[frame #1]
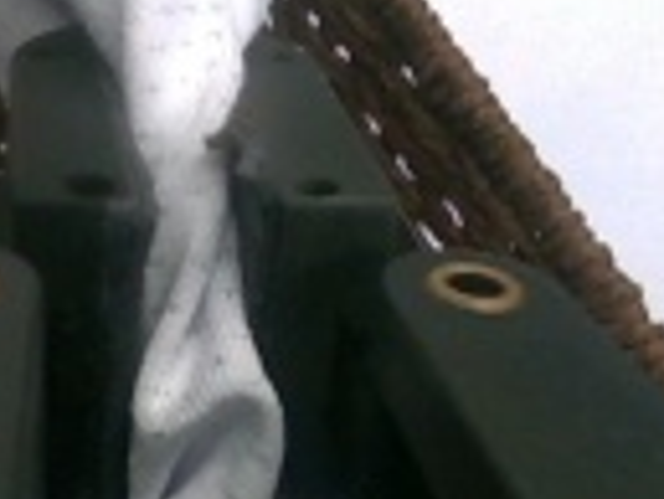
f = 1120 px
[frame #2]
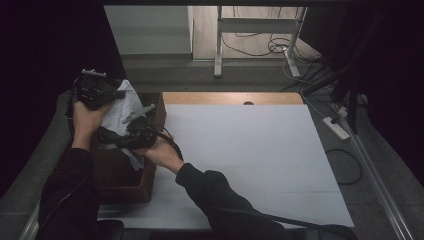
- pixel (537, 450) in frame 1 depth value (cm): 6.8
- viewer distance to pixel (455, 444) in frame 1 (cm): 7.1
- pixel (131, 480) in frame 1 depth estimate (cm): 9.0
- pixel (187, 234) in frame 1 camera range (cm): 9.4
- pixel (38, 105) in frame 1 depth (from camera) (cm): 9.5
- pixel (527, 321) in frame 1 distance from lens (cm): 8.0
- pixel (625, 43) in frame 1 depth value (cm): 40.4
